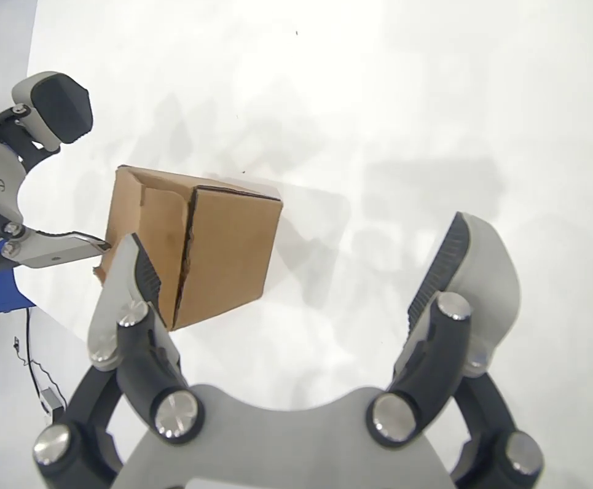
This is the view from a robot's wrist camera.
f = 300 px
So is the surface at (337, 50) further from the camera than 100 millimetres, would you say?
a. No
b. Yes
b
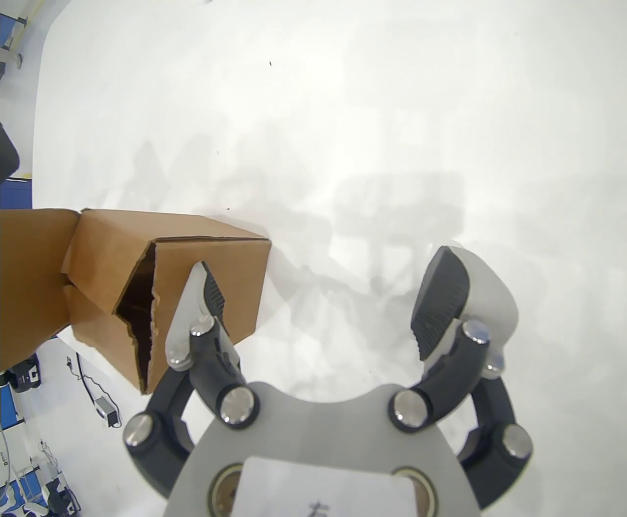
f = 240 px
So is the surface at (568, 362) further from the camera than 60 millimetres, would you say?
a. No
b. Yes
b
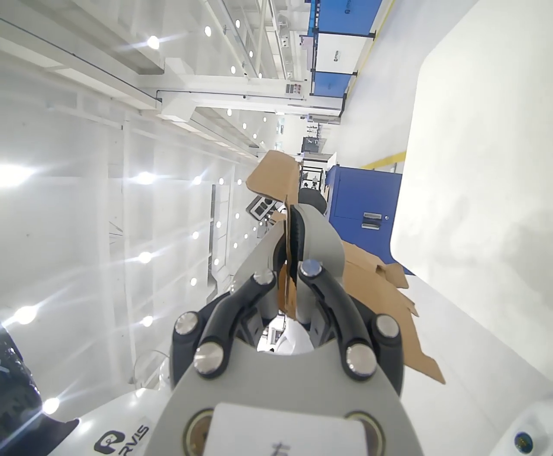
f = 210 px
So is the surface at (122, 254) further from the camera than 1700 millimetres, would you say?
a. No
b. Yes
b
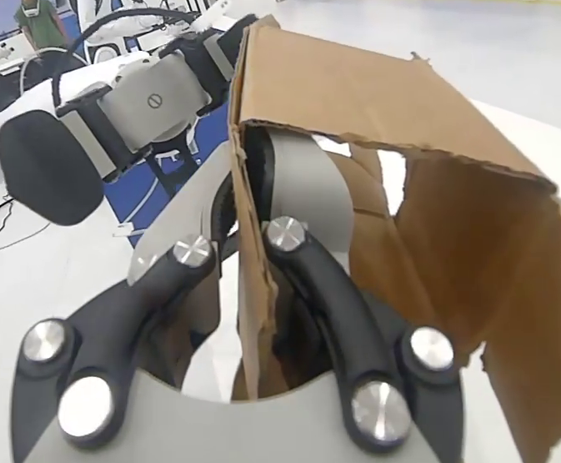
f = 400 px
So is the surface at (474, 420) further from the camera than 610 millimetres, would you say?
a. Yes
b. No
b
